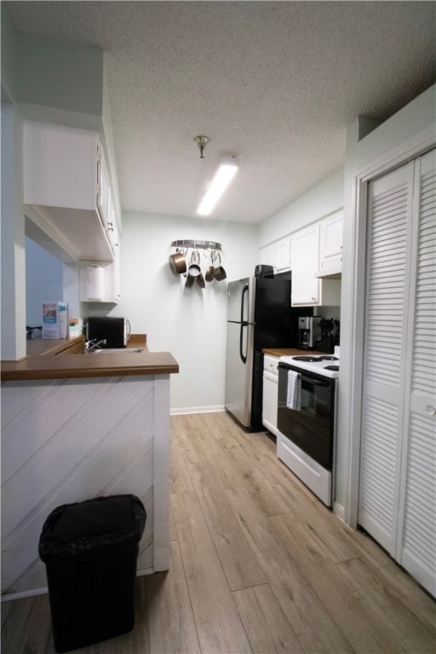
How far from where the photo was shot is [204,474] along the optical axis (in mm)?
2410

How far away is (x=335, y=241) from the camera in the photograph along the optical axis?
250cm

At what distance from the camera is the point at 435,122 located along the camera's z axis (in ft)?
4.33

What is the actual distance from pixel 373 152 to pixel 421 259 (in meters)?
0.73

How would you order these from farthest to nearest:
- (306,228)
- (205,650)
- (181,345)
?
1. (181,345)
2. (306,228)
3. (205,650)

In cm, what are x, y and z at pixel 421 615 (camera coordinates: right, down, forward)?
(90, 127, 131)

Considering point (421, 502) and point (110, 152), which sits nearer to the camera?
point (421, 502)

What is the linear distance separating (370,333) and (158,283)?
2662mm

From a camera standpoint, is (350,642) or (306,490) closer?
(350,642)

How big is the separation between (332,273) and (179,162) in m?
1.53

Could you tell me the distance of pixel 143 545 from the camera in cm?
147

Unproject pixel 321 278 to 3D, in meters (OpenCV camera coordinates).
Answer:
(0.93, -0.44, 2.66)

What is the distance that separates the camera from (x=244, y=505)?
80.2 inches

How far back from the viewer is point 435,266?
1.37 m

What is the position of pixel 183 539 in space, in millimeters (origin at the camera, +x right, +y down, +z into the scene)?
(-201, 1237, 1725)

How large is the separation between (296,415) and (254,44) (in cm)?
226

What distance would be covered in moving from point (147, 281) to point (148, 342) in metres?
0.78

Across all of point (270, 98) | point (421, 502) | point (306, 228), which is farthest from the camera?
point (306, 228)

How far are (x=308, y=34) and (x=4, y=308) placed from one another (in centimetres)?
182

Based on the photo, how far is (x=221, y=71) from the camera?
150cm

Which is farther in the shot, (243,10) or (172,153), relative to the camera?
(172,153)

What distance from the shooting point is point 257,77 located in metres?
1.53

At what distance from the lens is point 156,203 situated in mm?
3412
